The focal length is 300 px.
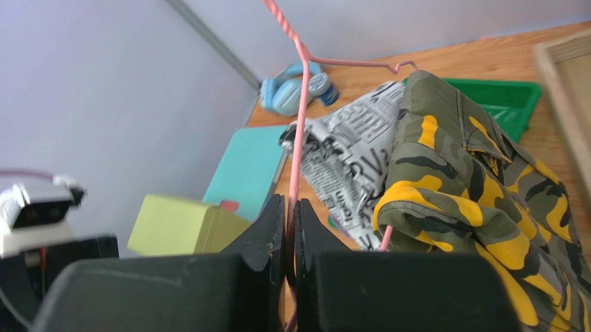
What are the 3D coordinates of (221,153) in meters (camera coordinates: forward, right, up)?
(1.058, -0.250, 0.042)

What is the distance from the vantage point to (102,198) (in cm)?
78.6

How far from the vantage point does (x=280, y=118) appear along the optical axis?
0.937 meters

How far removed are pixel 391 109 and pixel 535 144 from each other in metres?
0.257

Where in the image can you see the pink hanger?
(299, 124)

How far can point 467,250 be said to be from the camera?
177mm

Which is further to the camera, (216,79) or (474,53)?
(216,79)

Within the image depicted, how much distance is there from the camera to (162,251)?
649 millimetres

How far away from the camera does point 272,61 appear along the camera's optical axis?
100.7 centimetres

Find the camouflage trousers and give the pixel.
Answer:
(472, 207)

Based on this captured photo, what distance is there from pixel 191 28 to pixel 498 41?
2.762 ft

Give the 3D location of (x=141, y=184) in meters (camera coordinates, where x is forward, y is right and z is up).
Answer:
(0.859, -0.434, -0.056)

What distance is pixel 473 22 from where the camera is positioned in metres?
0.645

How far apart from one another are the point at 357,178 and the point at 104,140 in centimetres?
68.4

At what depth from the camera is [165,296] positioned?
0.104ft

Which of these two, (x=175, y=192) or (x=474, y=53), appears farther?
(x=175, y=192)

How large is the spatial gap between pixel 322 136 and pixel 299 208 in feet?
1.138

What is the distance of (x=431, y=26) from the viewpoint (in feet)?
2.268

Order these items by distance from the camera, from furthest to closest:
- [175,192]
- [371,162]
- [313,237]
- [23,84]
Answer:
[175,192] > [23,84] > [371,162] > [313,237]
